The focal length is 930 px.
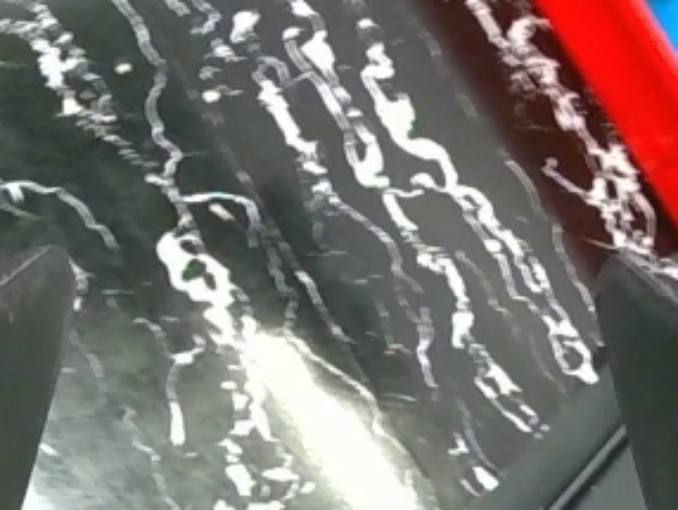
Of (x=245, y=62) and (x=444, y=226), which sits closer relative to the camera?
(x=245, y=62)

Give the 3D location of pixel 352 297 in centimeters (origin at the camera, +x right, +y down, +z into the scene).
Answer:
(0.7, 2.2, 50.0)

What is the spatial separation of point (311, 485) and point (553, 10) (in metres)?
0.379

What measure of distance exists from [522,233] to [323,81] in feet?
0.518

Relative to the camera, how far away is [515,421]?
53.4 cm

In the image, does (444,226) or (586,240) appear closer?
(444,226)

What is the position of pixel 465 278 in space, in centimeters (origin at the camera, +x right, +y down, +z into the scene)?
(7.4, 1.3, 54.4)

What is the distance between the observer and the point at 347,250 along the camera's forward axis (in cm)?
50.6

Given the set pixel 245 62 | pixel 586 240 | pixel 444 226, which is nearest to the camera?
pixel 245 62

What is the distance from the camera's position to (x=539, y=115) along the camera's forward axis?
24.33 inches

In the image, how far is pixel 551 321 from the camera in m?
0.568

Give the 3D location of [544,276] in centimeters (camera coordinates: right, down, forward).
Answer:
(12.7, 1.2, 57.8)

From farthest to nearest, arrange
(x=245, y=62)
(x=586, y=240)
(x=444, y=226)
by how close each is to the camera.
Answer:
1. (x=586, y=240)
2. (x=444, y=226)
3. (x=245, y=62)

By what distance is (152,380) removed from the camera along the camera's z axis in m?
0.432

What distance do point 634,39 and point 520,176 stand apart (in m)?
0.123

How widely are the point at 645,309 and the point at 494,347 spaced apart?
41.5cm

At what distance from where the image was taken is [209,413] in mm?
441

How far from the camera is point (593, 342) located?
58.3 centimetres

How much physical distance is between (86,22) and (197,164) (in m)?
0.092

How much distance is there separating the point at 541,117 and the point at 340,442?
273 mm

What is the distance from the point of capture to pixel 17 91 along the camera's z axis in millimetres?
434

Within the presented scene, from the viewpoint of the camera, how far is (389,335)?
19.90 inches
